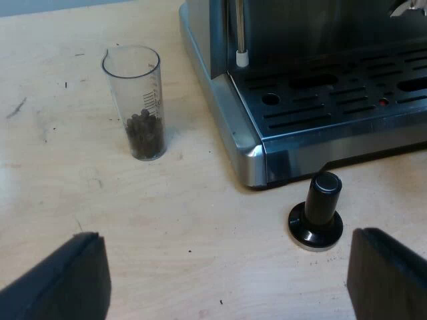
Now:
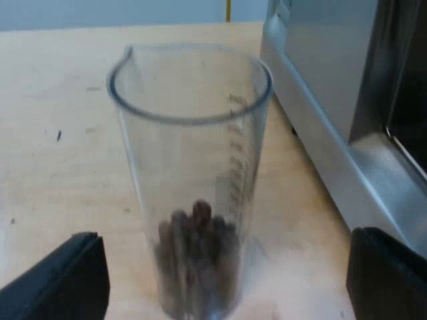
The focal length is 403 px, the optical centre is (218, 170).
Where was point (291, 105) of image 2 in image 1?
[192, 58]
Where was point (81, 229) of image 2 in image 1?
[90, 130]
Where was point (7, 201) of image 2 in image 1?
[48, 120]
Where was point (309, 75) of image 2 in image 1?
[196, 43]
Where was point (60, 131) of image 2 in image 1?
[66, 82]
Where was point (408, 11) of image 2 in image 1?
[221, 21]
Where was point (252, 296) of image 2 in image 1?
[172, 150]
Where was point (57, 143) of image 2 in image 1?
[66, 89]
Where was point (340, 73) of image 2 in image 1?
[204, 45]
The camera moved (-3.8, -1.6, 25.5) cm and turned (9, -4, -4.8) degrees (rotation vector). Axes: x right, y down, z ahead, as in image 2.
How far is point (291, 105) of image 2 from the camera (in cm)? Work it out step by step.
Match in image 1: (192, 58)
Lens distortion: small
Without the rotation = (192, 58) rotated by (-9, 4, 4.8) degrees = (227, 123)
Shift in x = 227 - 291 = -64 px
Pixels from centre = 227 - 218 = 9 px
Depth = (focal length * move right - pixels from centre * move ahead) / shift = (403 * (-3.8) - 9 * 25.5) / (-64) = (-1531.4 - 229.5) / (-64) = -1760.9 / (-64) = 27.5 cm
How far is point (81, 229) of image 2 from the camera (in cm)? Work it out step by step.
Match in image 1: (90, 130)
Lens distortion: small
Without the rotation = (90, 130) rotated by (-9, 4, 4.8) degrees = (122, 184)
Shift in y = 184 - 229 = -45 px
Pixels from centre = 184 - 170 = 14 px
Depth = (focal length * move down - pixels from centre * move ahead) / shift = (403 * (-1.6) - 14 * 25.5) / (-45) = (-644.8 - 357) / (-45) = -1001.8 / (-45) = 22.3 cm
